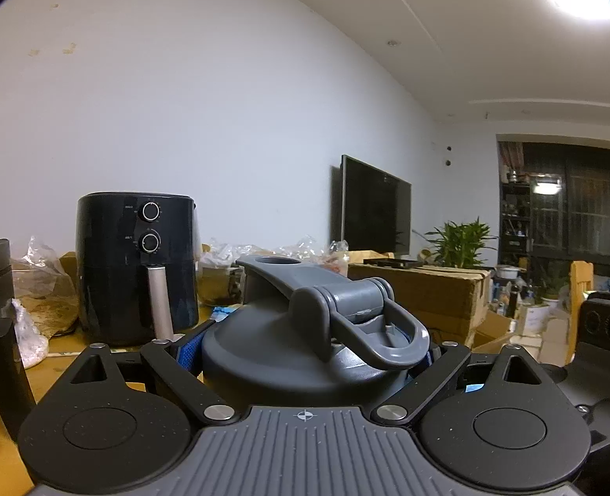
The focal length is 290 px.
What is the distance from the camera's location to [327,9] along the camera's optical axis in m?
1.444

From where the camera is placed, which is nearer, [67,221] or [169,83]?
[67,221]

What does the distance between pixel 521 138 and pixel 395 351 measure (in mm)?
3915

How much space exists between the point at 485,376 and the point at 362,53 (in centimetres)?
239.3

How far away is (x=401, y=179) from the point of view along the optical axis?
2.333 metres

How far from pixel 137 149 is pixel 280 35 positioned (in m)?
1.015

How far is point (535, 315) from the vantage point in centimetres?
140.8

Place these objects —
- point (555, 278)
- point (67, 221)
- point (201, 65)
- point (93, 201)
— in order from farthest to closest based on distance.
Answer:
point (555, 278) → point (201, 65) → point (67, 221) → point (93, 201)

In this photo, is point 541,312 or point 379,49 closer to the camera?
point 541,312

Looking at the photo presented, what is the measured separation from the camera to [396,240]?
210.3 cm

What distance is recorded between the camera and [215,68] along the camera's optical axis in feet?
3.371

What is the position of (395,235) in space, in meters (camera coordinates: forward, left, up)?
(2.084, -0.663, 0.097)

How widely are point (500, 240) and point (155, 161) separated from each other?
3.420 metres

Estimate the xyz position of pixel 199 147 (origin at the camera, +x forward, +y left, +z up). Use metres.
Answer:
(1.027, 0.402, 0.387)

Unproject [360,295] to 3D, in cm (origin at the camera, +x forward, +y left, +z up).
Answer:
(10.0, -1.9, -1.6)

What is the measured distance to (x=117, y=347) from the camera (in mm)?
450

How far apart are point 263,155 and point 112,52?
81.5 centimetres

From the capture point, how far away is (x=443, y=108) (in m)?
2.714

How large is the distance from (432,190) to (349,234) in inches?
71.44

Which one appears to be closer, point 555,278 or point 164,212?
point 164,212

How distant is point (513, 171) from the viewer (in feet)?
9.283

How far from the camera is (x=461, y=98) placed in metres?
2.438

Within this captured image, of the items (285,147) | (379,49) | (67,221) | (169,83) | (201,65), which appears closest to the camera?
(67,221)
